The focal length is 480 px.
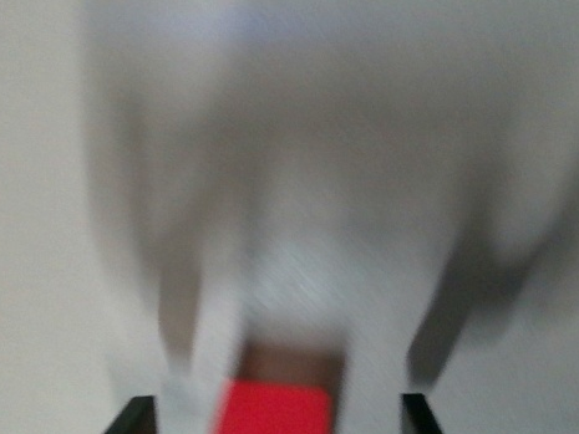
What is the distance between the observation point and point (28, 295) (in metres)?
0.16

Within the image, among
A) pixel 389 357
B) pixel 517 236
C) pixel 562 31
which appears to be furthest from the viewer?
pixel 389 357

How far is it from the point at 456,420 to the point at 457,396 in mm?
11

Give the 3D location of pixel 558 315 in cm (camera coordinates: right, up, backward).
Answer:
(7.9, -2.9, -13.7)

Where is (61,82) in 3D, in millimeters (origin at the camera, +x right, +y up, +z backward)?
(-60, 35, -130)

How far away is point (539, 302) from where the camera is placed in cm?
13.6

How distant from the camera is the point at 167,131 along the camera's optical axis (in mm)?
132

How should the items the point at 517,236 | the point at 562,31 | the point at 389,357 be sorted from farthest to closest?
the point at 389,357 > the point at 517,236 > the point at 562,31

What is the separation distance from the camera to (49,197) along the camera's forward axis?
145 mm

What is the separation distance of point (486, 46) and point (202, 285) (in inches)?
4.06

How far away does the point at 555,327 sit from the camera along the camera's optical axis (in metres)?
0.14

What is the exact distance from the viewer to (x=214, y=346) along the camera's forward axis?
160 millimetres

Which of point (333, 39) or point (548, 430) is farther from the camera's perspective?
point (548, 430)

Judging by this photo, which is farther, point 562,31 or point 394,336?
point 394,336

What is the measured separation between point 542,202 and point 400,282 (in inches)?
1.75

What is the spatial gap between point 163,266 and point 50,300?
44mm

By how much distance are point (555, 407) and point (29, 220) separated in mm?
177

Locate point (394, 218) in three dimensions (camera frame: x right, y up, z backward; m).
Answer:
(0.029, 0.000, -0.132)

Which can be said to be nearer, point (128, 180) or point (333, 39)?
point (333, 39)

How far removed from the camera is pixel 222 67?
0.12 metres

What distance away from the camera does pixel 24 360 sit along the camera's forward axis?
0.574 ft

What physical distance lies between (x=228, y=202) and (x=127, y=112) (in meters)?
0.04

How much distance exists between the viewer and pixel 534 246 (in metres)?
0.13
